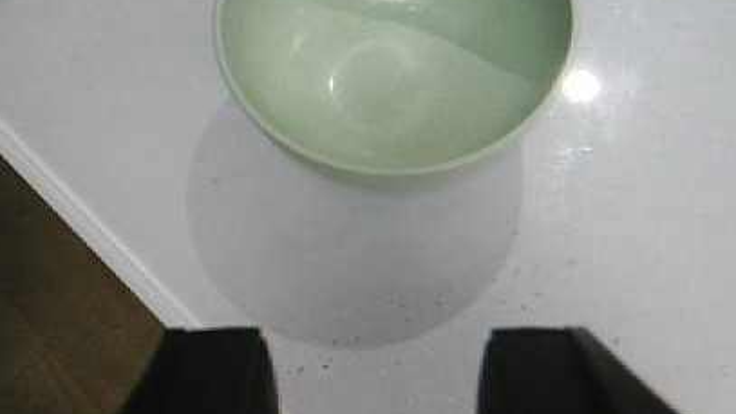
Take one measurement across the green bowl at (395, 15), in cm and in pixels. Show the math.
Actual size ≈ 13.1 cm
Opposite edges: (217, 25), (572, 25)
Apparent size = 572 − 217 = 355 px
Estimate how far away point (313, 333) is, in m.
0.34
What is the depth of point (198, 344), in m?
0.11
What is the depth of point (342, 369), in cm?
33.8
